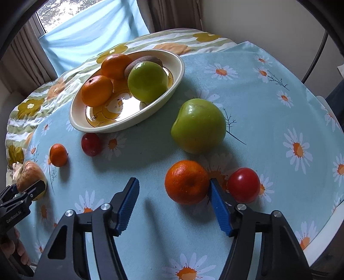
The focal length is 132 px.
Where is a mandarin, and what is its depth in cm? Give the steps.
Position in the image: (186, 182)
Opposite edges: (164, 180), (209, 184)
Apparent span = √((209 - 164)² + (184 - 180)²) = 45 px
Real span ≈ 3.7 cm
Distance from the camera = focal length × real span / apparent span = 132 × 3.7 / 45 = 10.9 cm
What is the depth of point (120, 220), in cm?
6.8
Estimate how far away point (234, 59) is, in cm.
21.9
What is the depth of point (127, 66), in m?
0.18
